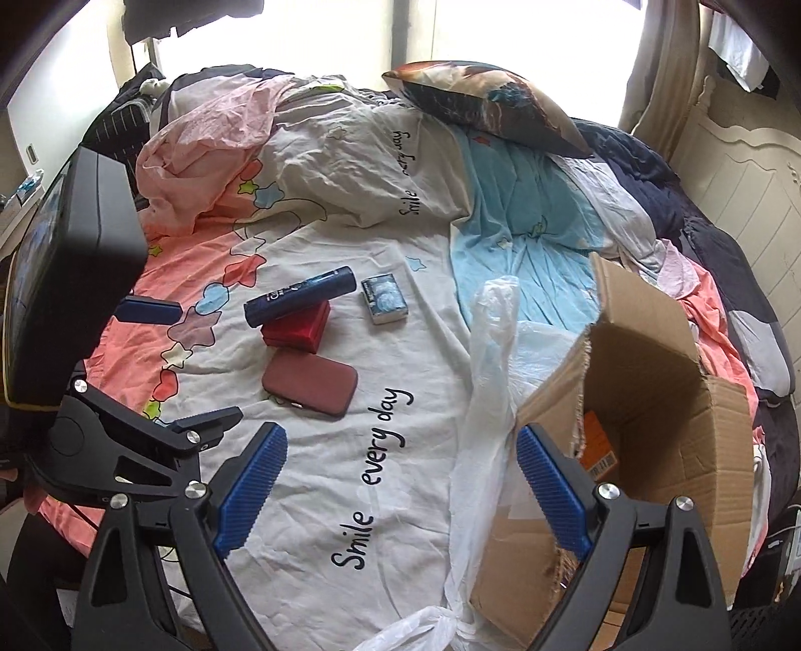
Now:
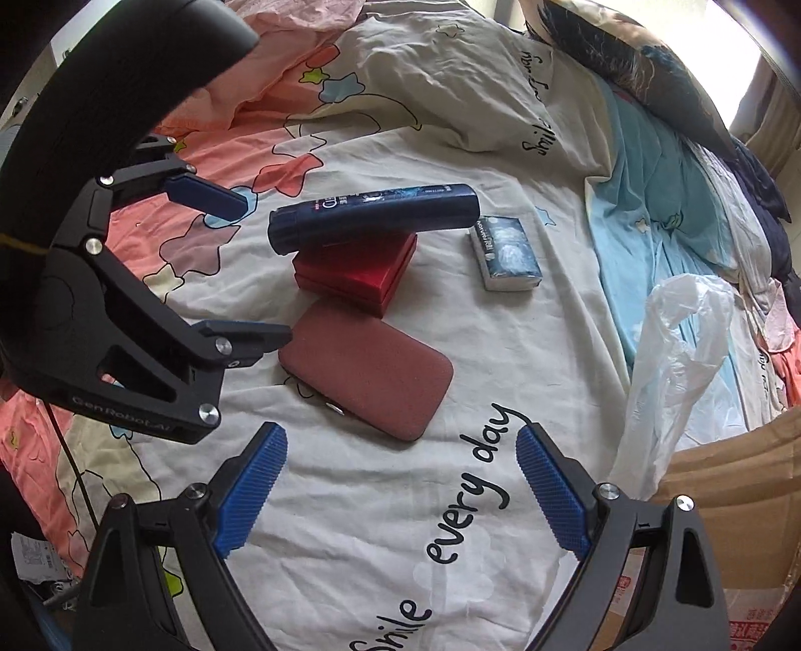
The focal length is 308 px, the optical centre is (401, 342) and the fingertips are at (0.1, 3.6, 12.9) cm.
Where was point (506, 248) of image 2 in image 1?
[382, 296]
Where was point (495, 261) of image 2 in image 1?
[375, 306]
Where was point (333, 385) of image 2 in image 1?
[294, 393]
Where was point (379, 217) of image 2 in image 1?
[302, 299]
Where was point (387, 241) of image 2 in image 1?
[311, 309]
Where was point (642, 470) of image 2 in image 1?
[502, 412]
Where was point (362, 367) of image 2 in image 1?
[308, 381]
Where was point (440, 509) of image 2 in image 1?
[363, 451]
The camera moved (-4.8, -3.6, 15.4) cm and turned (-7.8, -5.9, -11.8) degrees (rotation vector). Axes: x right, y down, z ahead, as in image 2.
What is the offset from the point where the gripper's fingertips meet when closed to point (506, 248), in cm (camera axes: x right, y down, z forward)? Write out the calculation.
In image 1: (382, 296)
Lens distortion: too large to triangulate
Estimated depth ≈ 21.9 cm
Right of the camera ≈ 8.1 cm
Down from the camera ≈ -7.2 cm
Offset = (right, down, depth) − fingertips = (8.1, -7.2, 21.9) − (0.1, 3.6, 12.9) = (8.0, -10.8, 9.0) cm
If I closed now, would that point be between the fingertips? no
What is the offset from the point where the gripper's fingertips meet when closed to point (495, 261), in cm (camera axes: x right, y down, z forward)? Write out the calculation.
In image 1: (375, 306)
Lens distortion: too large to triangulate
Estimated depth ≈ 21.4 cm
Right of the camera ≈ 6.9 cm
Down from the camera ≈ -5.9 cm
Offset = (right, down, depth) − fingertips = (6.9, -5.9, 21.4) − (0.1, 3.6, 12.9) = (6.8, -9.5, 8.5) cm
If I closed now, would that point be between the fingertips? no
